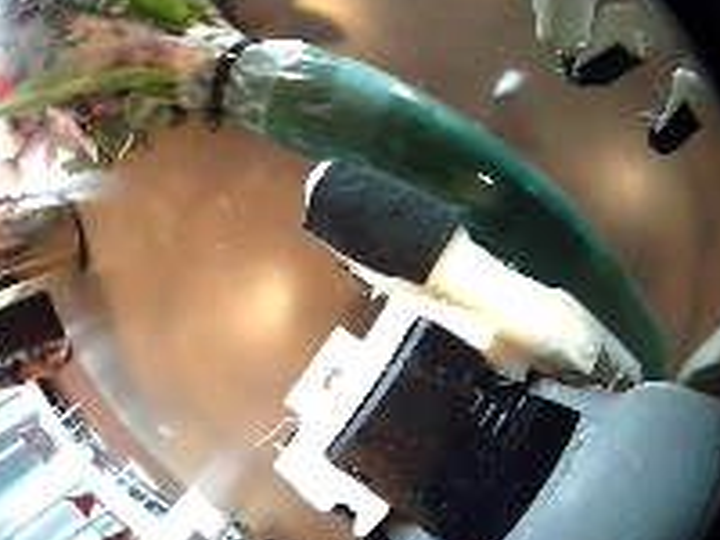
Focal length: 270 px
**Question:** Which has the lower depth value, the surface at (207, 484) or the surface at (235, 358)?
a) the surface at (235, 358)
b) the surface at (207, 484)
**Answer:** a) the surface at (235, 358)

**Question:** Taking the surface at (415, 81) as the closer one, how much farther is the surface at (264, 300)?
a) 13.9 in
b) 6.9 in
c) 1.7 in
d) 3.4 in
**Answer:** c) 1.7 in

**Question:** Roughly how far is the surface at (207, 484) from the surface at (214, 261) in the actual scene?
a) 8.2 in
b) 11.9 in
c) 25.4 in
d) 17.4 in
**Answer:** b) 11.9 in

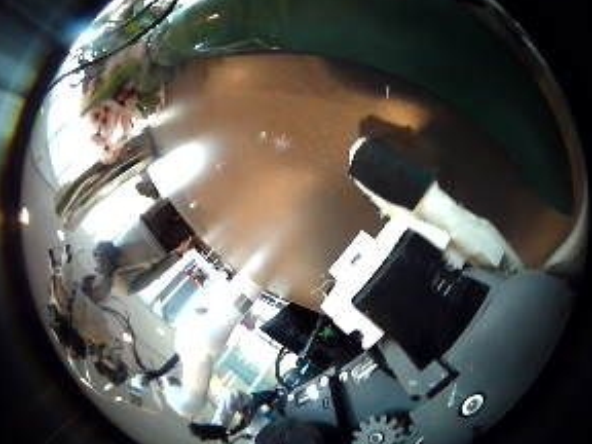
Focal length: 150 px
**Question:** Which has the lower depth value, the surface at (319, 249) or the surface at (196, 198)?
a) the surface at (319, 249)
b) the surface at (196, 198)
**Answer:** a) the surface at (319, 249)

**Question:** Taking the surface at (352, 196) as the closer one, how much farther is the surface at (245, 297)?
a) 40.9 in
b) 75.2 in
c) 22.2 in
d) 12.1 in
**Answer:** d) 12.1 in

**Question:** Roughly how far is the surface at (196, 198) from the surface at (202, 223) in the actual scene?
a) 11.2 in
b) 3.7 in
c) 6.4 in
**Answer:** b) 3.7 in

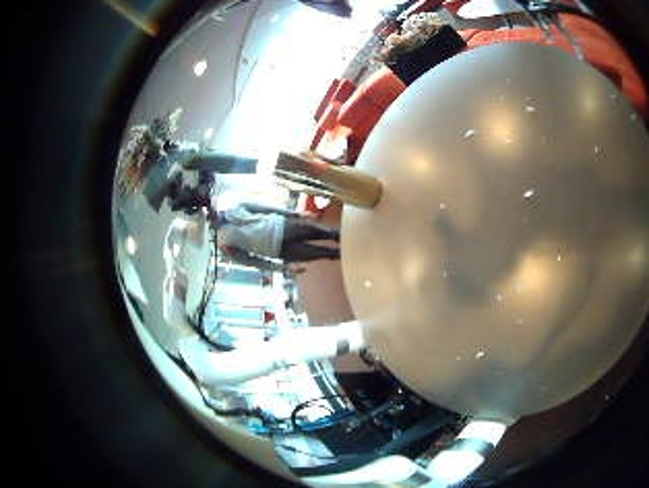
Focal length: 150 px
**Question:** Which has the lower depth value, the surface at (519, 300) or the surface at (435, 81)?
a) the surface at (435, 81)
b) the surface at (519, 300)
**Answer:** b) the surface at (519, 300)

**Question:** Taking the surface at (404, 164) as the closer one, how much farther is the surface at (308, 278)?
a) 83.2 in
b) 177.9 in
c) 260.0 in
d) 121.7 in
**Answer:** d) 121.7 in

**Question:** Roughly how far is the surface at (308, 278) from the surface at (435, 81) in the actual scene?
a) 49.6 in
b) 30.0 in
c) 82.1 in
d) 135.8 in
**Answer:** d) 135.8 in

